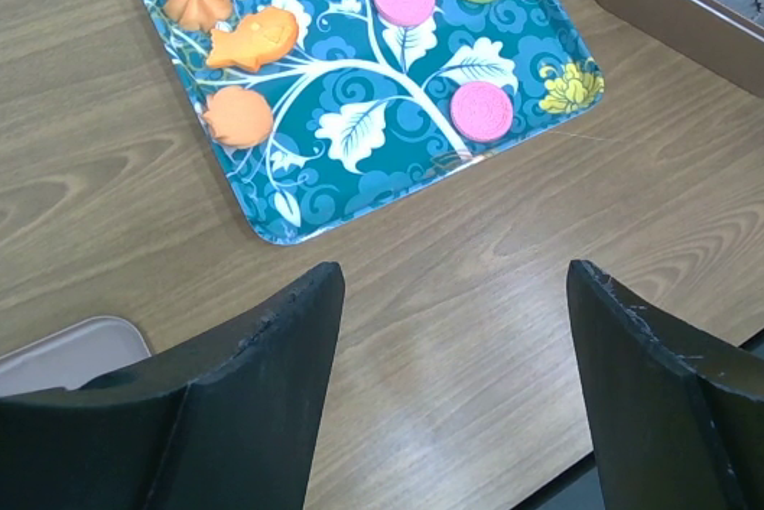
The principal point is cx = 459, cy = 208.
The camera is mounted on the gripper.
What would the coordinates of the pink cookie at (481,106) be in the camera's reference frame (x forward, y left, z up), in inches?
15.3, -0.6, 2.8
